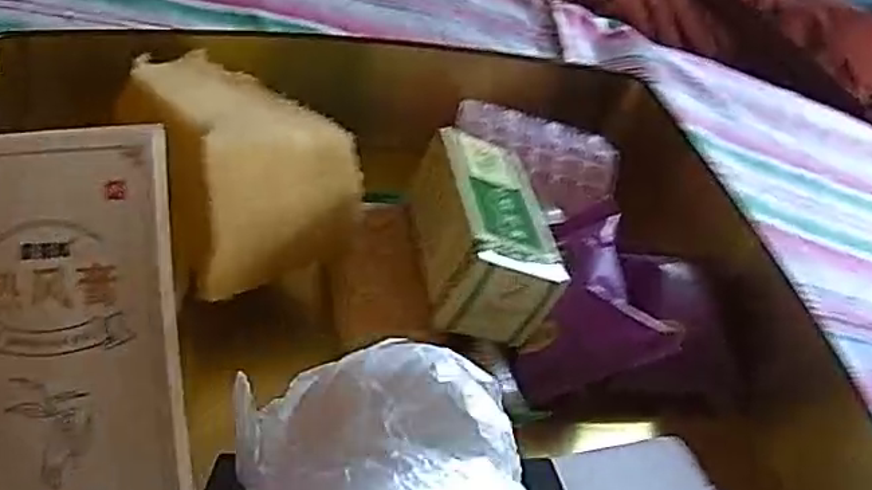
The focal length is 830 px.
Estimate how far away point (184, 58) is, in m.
0.274
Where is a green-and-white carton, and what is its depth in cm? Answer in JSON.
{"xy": [487, 249], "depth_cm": 23.8}
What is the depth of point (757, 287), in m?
0.281
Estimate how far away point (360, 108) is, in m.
0.328
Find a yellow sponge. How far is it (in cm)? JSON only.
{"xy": [252, 181], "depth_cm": 24.0}
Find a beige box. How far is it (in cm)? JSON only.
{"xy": [58, 356], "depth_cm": 15.7}
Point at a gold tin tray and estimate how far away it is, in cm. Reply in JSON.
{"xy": [770, 355], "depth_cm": 27.3}
